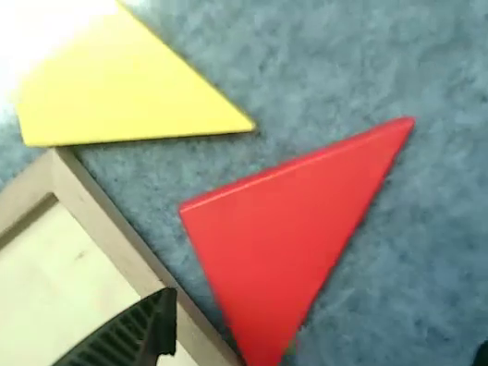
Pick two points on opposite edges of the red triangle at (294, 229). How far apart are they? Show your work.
True span ~ 4.0 cm
Edge pixels: (221, 187), (340, 255)
Span in the image = sqrt((340 - 221)**2 + (255 - 187)**2) = 137 px
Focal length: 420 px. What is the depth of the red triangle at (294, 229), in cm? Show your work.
Depth = focal length * true span / span in the image = 420 * 4.0 / 137 = 12.3 cm
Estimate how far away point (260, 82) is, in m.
0.120
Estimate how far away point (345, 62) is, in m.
0.115
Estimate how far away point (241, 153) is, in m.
0.126
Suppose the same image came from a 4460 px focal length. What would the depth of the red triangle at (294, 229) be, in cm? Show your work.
Depth = focal length * true span / span in the image = 4460 * 4.0 / 137 = 130.2 cm
